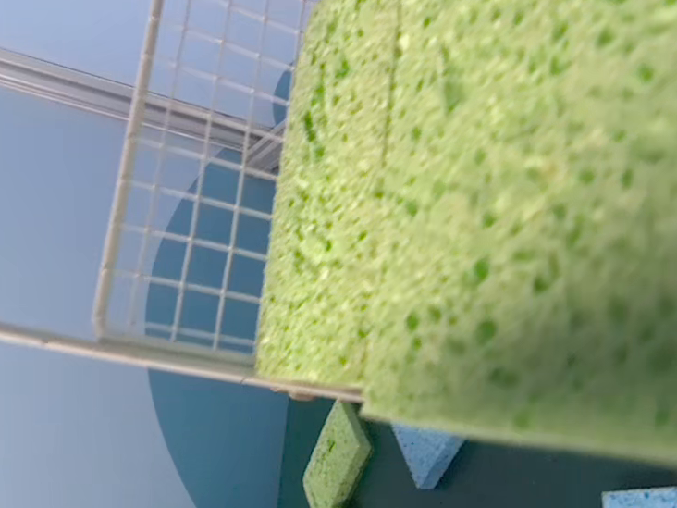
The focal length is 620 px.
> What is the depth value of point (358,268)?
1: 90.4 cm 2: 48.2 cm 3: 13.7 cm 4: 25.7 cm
3: 13.7 cm
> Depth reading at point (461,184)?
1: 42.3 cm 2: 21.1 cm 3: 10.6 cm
3: 10.6 cm
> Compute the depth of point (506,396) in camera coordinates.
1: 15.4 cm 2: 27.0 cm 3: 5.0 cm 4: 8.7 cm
4: 8.7 cm
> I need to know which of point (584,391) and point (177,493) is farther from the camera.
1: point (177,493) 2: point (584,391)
1: point (177,493)
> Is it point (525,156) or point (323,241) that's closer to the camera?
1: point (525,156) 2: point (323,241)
1: point (525,156)
